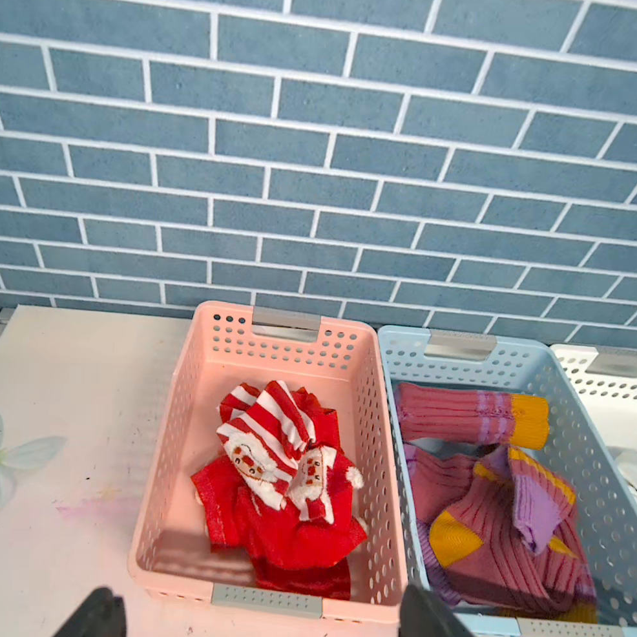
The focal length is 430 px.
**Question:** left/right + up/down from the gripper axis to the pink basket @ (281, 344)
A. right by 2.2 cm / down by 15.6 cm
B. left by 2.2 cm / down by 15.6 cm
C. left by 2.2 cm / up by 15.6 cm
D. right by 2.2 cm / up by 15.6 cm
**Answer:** A. right by 2.2 cm / down by 15.6 cm

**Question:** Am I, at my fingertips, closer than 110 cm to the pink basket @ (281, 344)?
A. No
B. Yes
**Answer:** B. Yes

